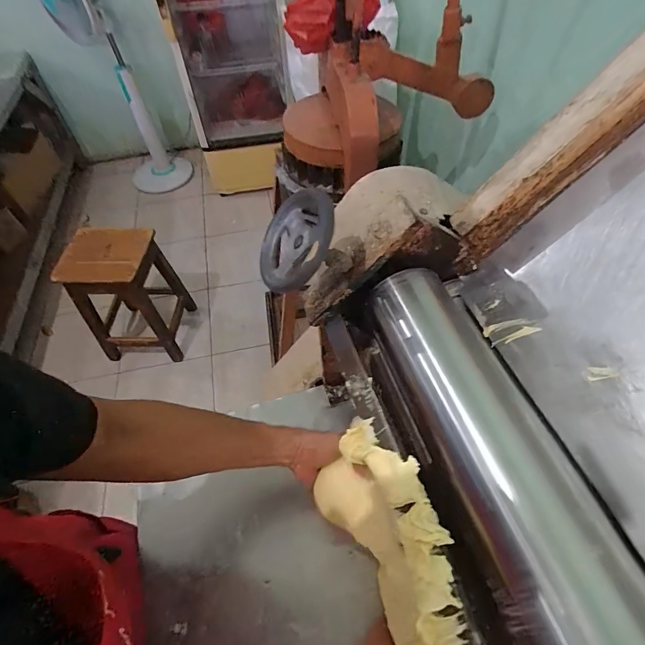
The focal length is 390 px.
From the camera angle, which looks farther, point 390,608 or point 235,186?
point 235,186

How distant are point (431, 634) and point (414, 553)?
2.45 inches

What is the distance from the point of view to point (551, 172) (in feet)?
1.478

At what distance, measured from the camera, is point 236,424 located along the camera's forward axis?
507mm

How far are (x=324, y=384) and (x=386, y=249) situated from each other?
1.220ft

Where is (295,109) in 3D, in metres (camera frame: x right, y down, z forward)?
(-0.075, -0.600, 1.086)

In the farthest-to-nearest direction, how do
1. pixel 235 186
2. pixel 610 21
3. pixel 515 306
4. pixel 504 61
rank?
pixel 235 186, pixel 504 61, pixel 610 21, pixel 515 306

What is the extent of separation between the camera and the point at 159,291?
1771mm

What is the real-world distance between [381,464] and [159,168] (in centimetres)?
268.4

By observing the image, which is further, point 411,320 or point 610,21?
point 610,21

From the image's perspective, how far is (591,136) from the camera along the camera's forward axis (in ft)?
1.388

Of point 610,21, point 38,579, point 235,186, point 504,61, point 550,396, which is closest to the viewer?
point 38,579

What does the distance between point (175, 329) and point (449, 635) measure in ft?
5.845

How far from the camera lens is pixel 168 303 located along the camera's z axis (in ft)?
5.898

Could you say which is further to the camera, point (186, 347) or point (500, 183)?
point (186, 347)

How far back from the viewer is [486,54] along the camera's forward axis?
41.93 inches

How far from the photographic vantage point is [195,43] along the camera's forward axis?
1.988 meters

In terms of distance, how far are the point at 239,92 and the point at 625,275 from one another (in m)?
2.501

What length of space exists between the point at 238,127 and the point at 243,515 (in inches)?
84.32

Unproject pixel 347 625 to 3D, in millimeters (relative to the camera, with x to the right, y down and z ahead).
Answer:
(36, 427, 545)

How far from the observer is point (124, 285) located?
1.374m

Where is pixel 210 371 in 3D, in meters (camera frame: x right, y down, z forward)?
(-0.507, 0.220, 1.753)

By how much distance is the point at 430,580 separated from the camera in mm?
338
